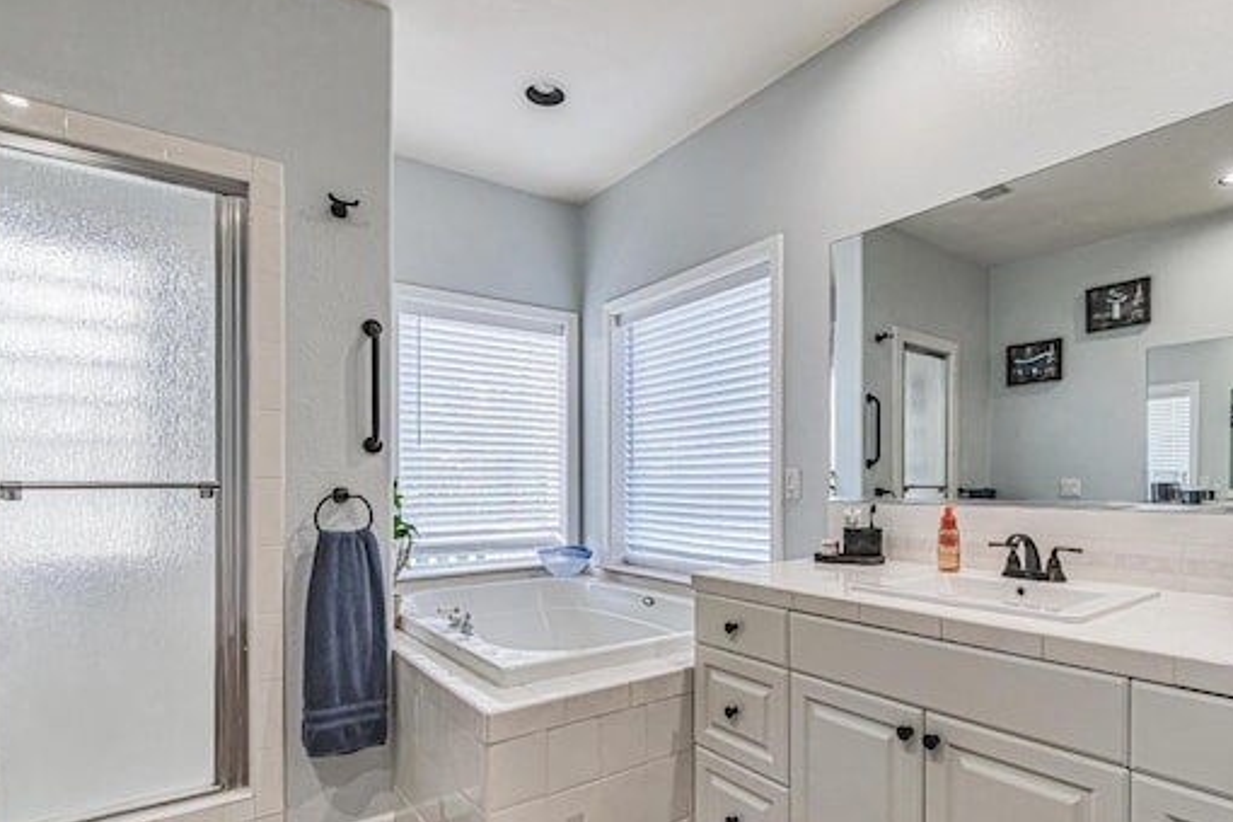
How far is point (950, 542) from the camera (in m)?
2.04
